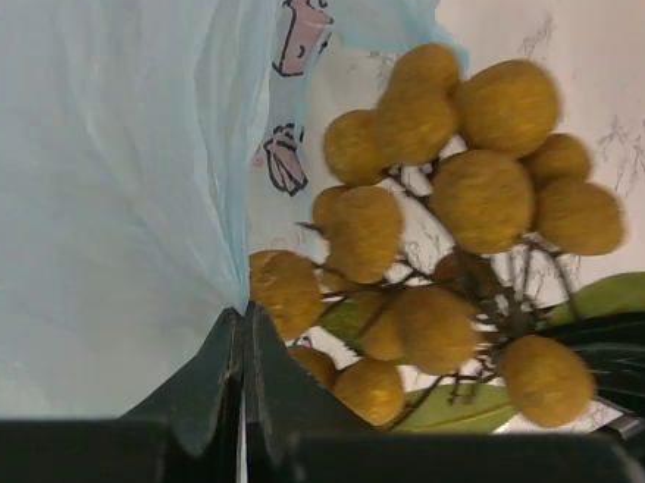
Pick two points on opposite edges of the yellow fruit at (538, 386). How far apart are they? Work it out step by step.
True size ≈ 2.3 cm
Opposite edges: (518, 409), (570, 350)
Size in pixels = sqrt((570 - 518)^2 + (409 - 350)^2) = 79 px
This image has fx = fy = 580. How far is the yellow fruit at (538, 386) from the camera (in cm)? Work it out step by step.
Distance = focal length * true size / size in pixels = 580 * 2.3 / 79 = 16.9 cm
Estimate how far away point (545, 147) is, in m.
0.162
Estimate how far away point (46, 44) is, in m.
0.301
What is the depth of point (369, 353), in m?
0.191
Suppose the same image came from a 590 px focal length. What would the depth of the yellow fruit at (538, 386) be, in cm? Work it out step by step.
Distance = focal length * true size / size in pixels = 590 * 2.3 / 79 = 17.2 cm
